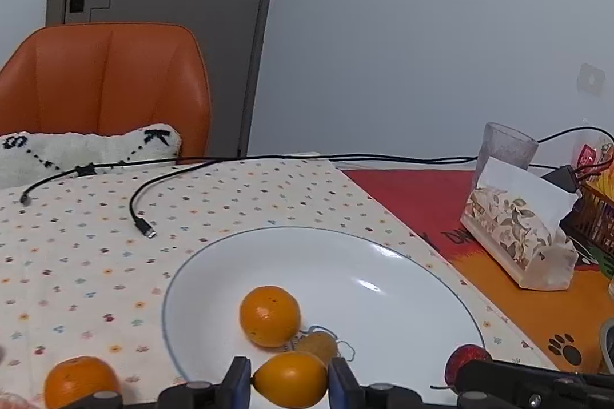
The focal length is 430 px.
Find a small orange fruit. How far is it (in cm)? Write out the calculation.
Pixel: (268, 312)
Edges: (239, 317), (300, 317)
Size in pixels = 300 - 239 = 61 px
Actual size ~ 3.8 cm
Distance = focal length * actual size / size in pixels = 430 * 3.8 / 61 = 26.8 cm
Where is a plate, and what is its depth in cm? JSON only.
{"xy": [396, 322], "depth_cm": 30.8}
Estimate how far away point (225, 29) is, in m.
1.522
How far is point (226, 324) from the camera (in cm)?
27.8
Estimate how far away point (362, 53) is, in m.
1.148
